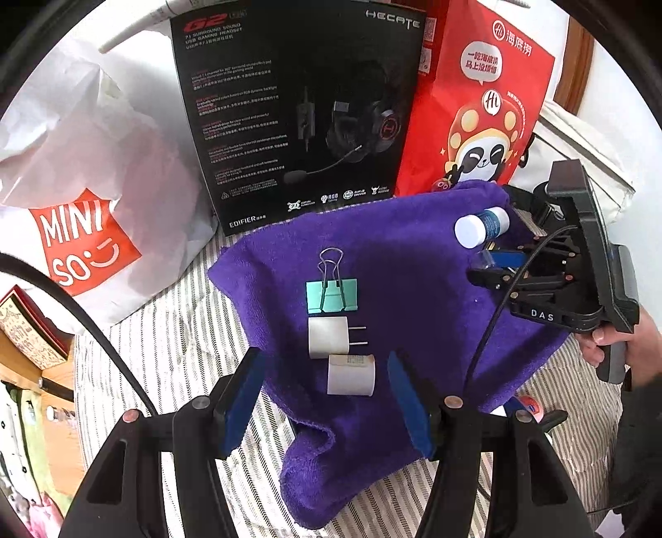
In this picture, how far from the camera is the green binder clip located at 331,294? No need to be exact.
20 centimetres
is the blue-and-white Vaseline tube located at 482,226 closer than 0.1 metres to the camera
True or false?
False
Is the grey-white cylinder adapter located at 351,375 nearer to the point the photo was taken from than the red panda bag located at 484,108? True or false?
True
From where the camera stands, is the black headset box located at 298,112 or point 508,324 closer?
The black headset box located at 298,112
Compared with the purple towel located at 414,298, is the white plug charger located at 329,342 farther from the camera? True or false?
False
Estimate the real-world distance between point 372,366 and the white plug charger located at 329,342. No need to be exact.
3 centimetres
